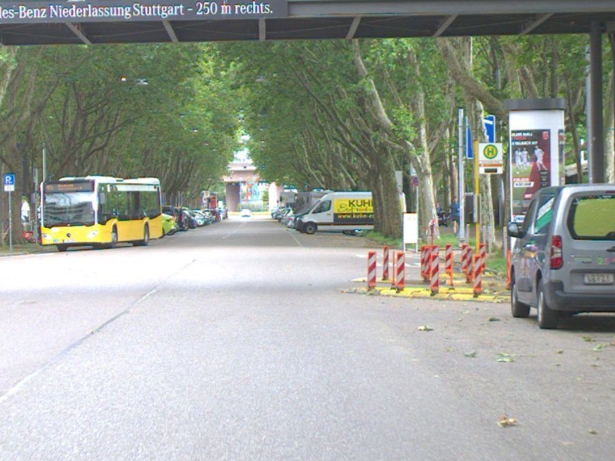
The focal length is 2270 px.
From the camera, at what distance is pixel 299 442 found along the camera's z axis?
14805mm

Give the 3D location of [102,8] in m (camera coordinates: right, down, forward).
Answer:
(-3.59, -3.86, 39.72)

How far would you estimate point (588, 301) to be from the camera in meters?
27.2

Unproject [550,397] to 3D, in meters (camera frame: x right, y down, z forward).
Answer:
(1.96, 1.34, 18.35)

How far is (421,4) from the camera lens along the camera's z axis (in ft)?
131

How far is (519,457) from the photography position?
14.0m

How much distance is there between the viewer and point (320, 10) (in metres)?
39.9

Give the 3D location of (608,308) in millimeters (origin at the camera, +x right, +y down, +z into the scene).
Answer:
(3655, 948, 27608)

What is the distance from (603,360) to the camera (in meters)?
22.4

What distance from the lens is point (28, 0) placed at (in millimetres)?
40271

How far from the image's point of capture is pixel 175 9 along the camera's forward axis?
39756 millimetres

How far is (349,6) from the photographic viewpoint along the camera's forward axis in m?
39.9
